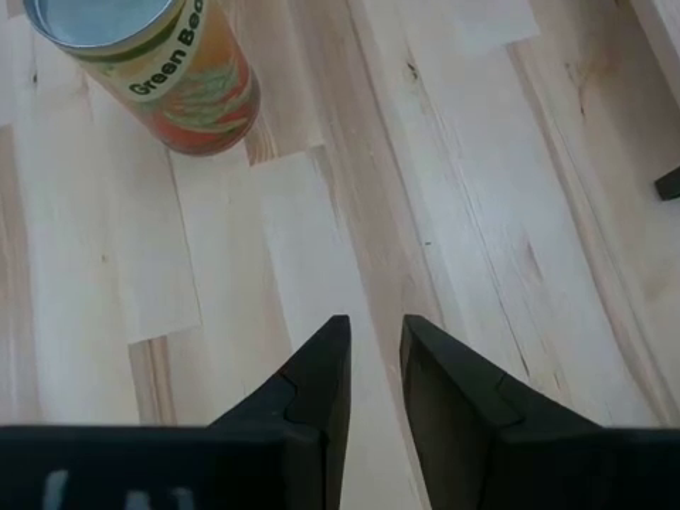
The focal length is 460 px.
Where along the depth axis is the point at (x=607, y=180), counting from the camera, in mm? about 236 mm
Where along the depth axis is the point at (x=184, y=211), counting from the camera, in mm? about 255 mm
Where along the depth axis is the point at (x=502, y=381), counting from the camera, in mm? about 73 mm
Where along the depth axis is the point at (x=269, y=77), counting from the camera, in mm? about 266 mm
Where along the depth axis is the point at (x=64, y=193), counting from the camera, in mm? about 265 mm
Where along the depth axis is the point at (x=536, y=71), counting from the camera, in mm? about 251 mm
